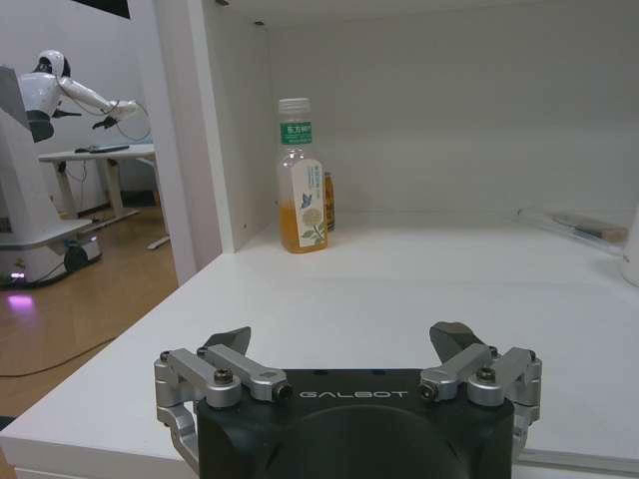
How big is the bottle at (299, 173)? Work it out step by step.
Real size ≈ 20.0 cm
Opposite edges: (295, 99), (304, 251)
Size in pixels = √((304 - 295)² + (251 - 99)²) = 152 px
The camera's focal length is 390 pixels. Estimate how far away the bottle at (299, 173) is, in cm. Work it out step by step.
Distance from the camera = focal length × real size / size in pixels = 390 × 20.0 / 152 = 51.3 cm
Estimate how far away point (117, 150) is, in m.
3.206
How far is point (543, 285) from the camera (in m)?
0.393
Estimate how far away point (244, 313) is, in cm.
38.9
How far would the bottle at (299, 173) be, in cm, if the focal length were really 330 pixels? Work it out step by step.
Distance from the camera = focal length × real size / size in pixels = 330 × 20.0 / 152 = 43.4 cm
